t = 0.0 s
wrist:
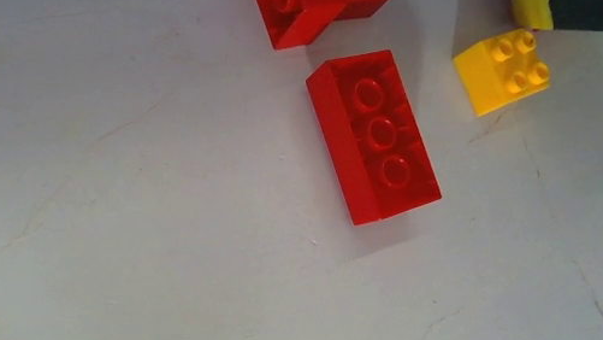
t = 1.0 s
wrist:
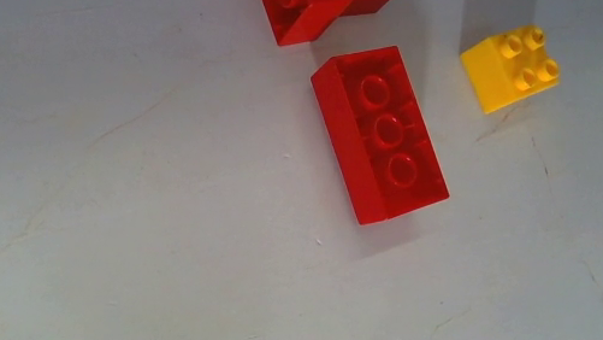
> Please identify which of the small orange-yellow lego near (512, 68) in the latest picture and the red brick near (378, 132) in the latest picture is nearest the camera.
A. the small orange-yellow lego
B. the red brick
B
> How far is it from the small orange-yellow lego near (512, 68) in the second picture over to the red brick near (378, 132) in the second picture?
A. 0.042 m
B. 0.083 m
B
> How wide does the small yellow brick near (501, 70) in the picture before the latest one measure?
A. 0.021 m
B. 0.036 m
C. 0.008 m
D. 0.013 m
B
